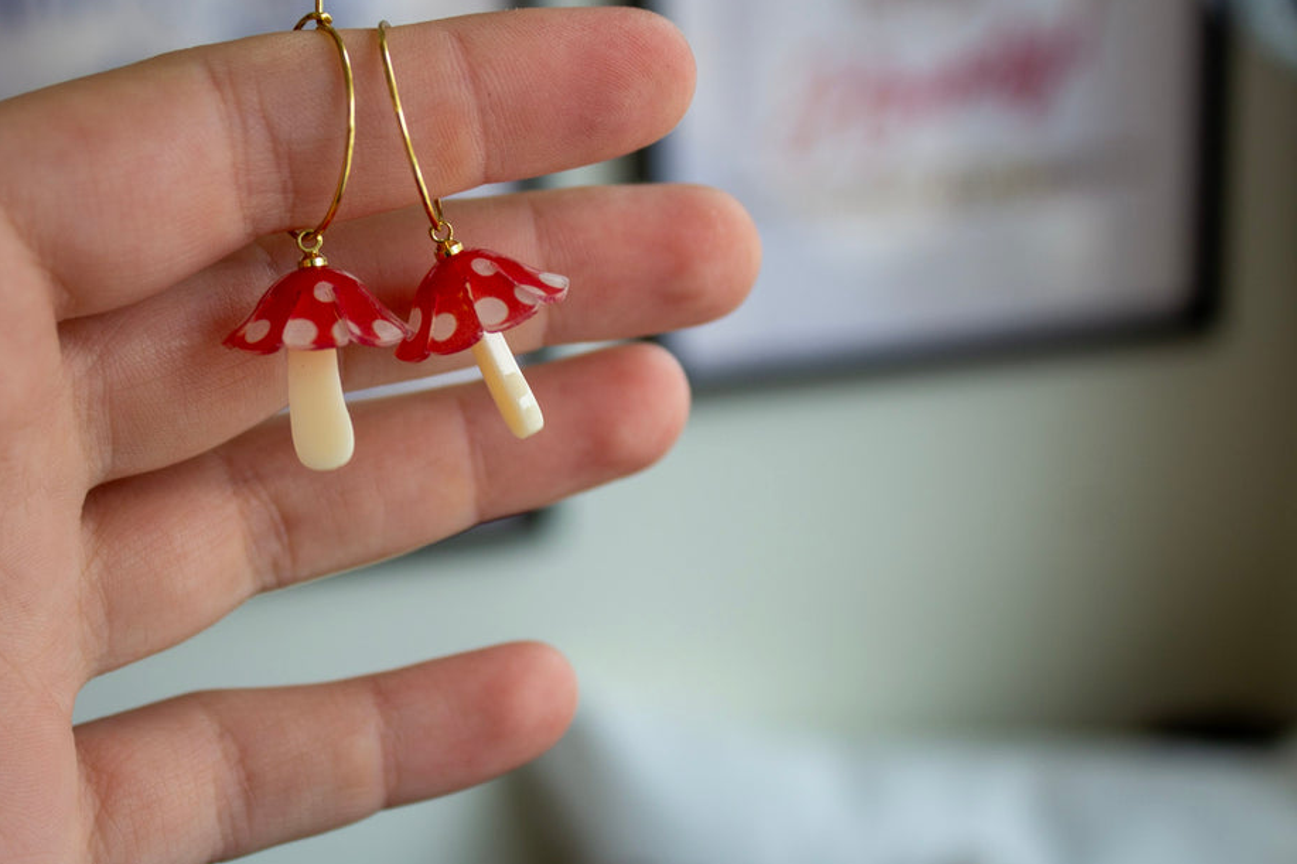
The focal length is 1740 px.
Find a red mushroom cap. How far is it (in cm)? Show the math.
Position in the image: (316, 316)
Edge pixels: (231, 331), (399, 318)
Apparent span = sqrt((399 - 231)^2 + (331 - 318)^2) = 169 px
Real span: about 1.6 cm
Depth = focal length * real span / apparent span = 1740 * 1.6 / 169 = 16.5 cm
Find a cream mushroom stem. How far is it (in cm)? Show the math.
Position in the image: (318, 410)
Edge pixels: (310, 349), (328, 470)
Apparent span = sqrt((328 - 310)^2 + (470 - 349)^2) = 122 px
Real span: about 1.2 cm
Depth = focal length * real span / apparent span = 1740 * 1.2 / 122 = 17.1 cm
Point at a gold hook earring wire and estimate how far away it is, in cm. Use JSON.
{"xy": [341, 184], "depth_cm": 17.2}
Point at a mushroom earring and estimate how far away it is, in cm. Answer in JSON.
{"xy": [320, 311], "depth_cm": 16.9}
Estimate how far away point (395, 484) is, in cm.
19.7
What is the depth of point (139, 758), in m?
0.186
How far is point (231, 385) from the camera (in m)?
0.182
